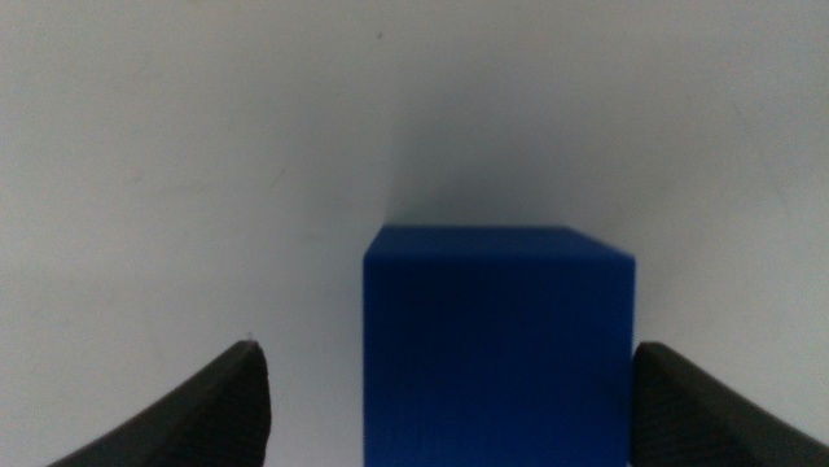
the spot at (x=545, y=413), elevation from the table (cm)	5.2
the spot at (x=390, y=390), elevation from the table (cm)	5.1
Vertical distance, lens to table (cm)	15.8
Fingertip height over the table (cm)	4.2
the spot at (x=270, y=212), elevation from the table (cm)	0.0
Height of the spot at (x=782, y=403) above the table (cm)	0.0
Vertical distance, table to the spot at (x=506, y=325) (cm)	5.1
